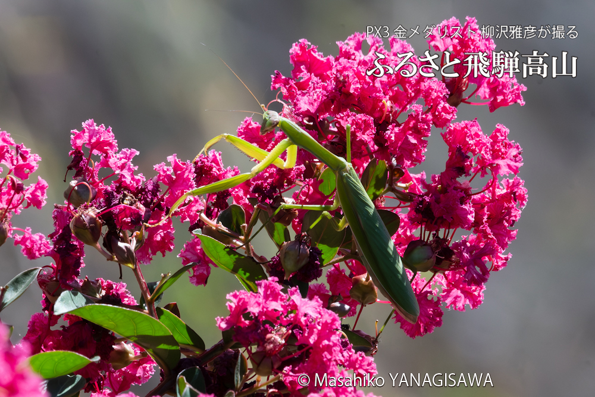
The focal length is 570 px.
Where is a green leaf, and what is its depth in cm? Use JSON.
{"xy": [135, 330], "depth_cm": 16.8}
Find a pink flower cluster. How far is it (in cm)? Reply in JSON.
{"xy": [402, 148], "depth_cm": 19.6}
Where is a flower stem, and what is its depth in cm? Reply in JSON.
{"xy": [144, 291], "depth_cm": 18.3}
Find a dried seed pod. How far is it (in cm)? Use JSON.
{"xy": [294, 256], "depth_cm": 17.9}
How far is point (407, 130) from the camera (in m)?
0.196
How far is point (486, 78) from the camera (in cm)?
21.6
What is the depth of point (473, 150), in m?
0.202
